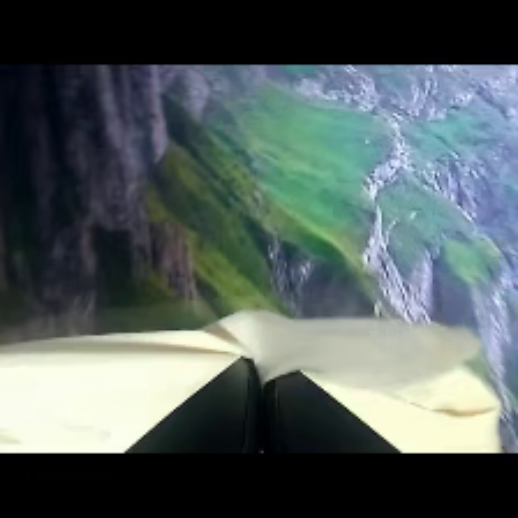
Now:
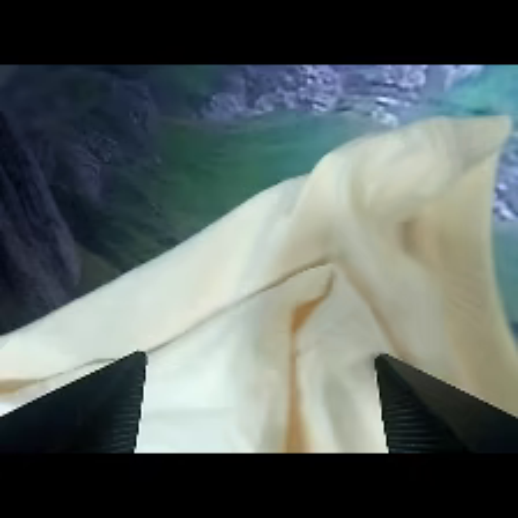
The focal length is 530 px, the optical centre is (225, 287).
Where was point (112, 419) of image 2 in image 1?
on the gripper
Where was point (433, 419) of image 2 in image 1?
on the gripper
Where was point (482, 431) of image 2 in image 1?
on the gripper
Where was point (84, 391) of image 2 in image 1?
on the gripper
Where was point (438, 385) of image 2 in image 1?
on the gripper
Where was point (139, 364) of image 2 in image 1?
on the gripper
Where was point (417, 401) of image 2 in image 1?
on the gripper
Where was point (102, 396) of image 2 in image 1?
on the gripper
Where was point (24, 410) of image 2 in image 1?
on the gripper
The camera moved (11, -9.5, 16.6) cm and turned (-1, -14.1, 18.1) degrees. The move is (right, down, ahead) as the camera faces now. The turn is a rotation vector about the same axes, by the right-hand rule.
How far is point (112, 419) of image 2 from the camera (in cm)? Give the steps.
In image 1: it moves with the camera, so can't triangulate
Estimated depth: about 13.8 cm
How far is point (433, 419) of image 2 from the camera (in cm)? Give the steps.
In image 1: it moves with the camera, so can't triangulate
Estimated depth: about 12.4 cm
